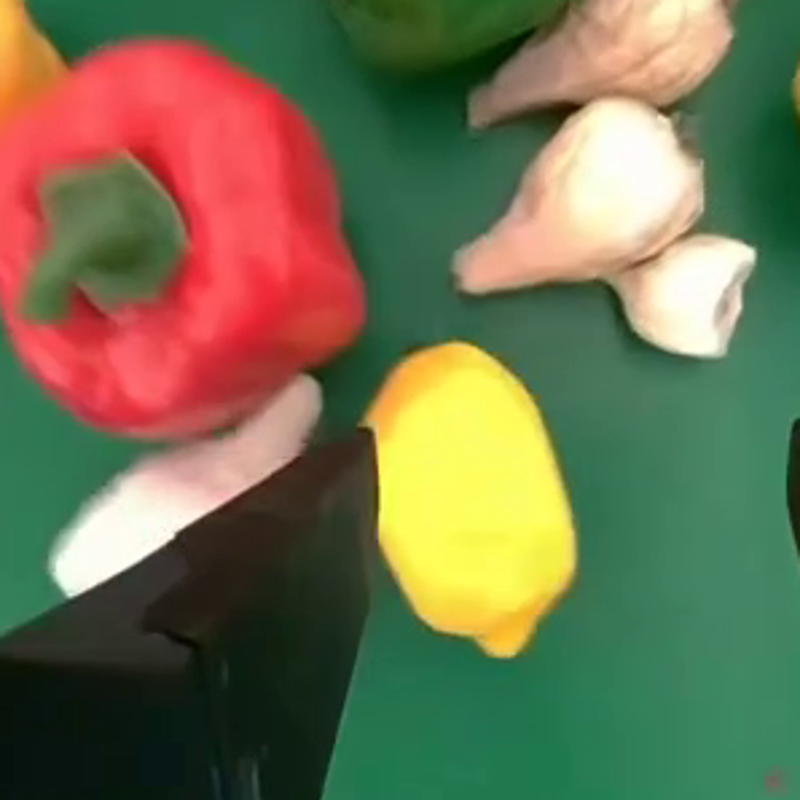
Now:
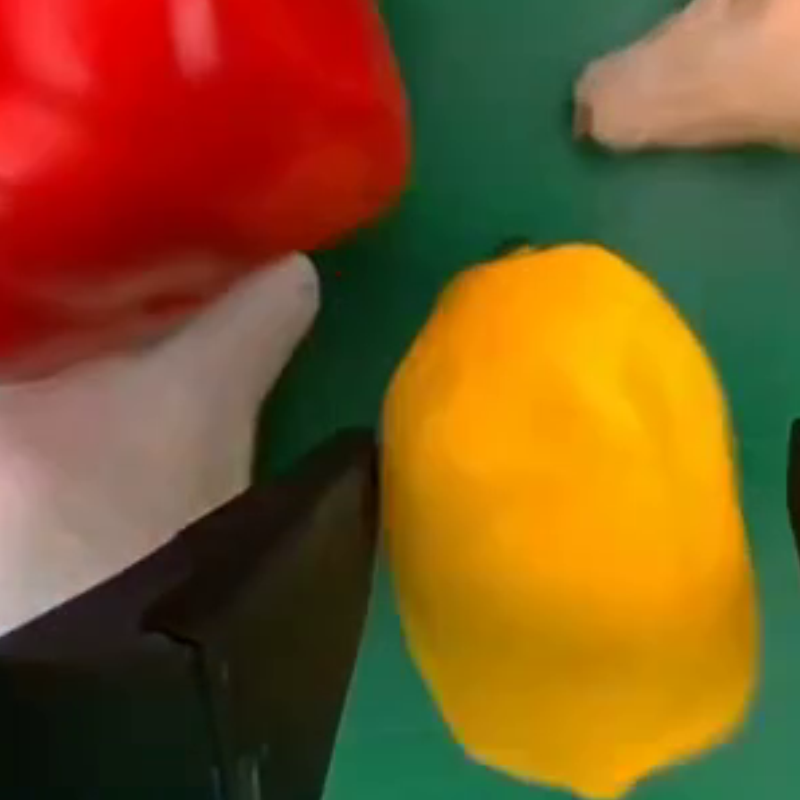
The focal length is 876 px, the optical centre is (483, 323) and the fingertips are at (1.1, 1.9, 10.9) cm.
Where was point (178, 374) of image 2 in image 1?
[254, 433]
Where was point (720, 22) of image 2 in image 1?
[518, 223]
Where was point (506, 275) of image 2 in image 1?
[417, 362]
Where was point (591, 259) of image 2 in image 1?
[462, 343]
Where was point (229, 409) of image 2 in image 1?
[282, 451]
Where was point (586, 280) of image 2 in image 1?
[459, 352]
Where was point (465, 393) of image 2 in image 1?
[400, 428]
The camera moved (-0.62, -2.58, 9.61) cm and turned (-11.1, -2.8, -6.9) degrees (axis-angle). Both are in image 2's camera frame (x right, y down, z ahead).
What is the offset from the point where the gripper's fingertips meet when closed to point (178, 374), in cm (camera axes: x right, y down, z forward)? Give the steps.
Same point in image 1: (254, 433)
Lens distortion: small
Without the rotation = (254, 433) rotated by (11.1, 2.8, 6.9) degrees = (299, 237)
Disparity in y = 237 − 374 = -137 px
Pixels from centre = 237 − 323 = -86 px
Depth = (focal length × move down − pixels from centre × move ahead) ÷ disparity = (876 × (-2.58) − (-86) × 9.61) ÷ (-137) = (-2260.08 − (-826.46)) ÷ (-137) = -1433.62 ÷ (-137) = 10.5 cm
Right of the camera = (x − centre x) × depth ÷ focal length = (178 − 483) × 10.5 ÷ 876 = -3.7 cm
Down from the camera = (y − centre y) × depth ÷ focal length = (374 − 323) × 10.5 ÷ 876 = 0.6 cm
Offset = (right, down, depth) − fingertips = (-3.7, 0.6, 10.5) − (1.1, 1.9, 10.9) = (-4.8, -1.3, -0.4) cm
Between the fingers? maybe
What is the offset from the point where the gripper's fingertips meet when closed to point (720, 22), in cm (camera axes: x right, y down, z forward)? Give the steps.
Same point in image 1: (518, 223)
Lens distortion: small
Without the rotation = (518, 223) rotated by (11.1, 2.8, 6.9) degrees = (586, 53)
Disparity in x = 586 − 720 = -134 px
Pixels from centre = 586 − 483 = 103 px
Depth = (focal length × move right − pixels from centre × move ahead) ÷ disparity = (876 × (-0.62) − 103 × 9.61) ÷ (-134) = (-543.12 − 989.83) ÷ (-134) = -1532.95 ÷ (-134) = 11.4 cm
Right of the camera = (x − centre x) × depth ÷ focal length = (720 − 483) × 11.4 ÷ 876 = 3.1 cm
Down from the camera = (y − centre y) × depth ÷ focal length = (22 − 323) × 11.4 ÷ 876 = -3.9 cm
Offset = (right, down, depth) − fingertips = (3.1, -3.9, 11.4) − (1.1, 1.9, 10.9) = (2.0, -5.8, 0.5) cm
Between the fingers? no
